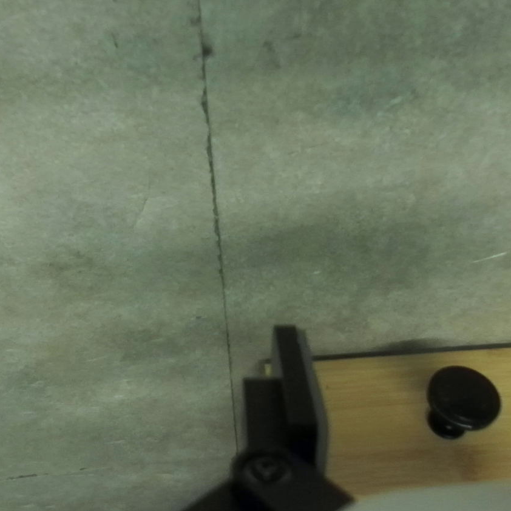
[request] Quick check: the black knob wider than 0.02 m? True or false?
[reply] true
